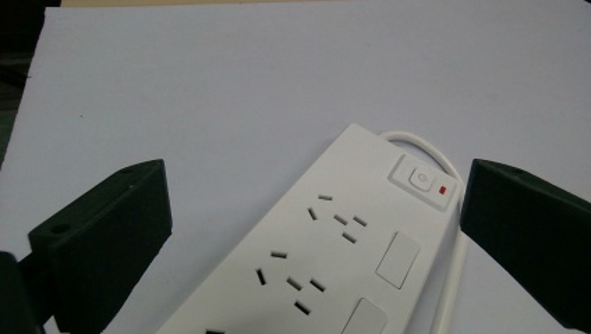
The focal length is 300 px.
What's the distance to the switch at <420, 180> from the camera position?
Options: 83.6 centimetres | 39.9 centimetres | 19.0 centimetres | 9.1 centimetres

19.0 centimetres

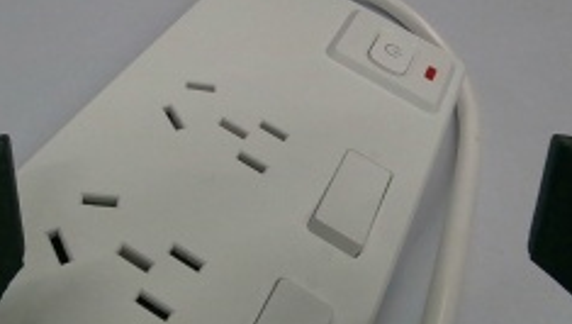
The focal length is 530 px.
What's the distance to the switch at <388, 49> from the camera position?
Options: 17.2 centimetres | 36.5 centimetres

17.2 centimetres

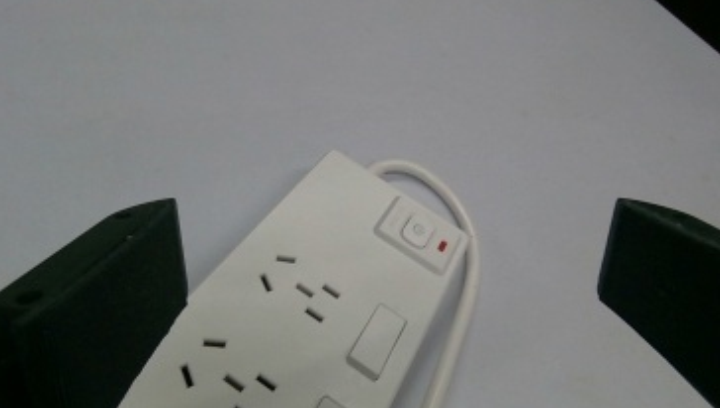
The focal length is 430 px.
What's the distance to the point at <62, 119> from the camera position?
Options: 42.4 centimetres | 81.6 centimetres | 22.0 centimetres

22.0 centimetres

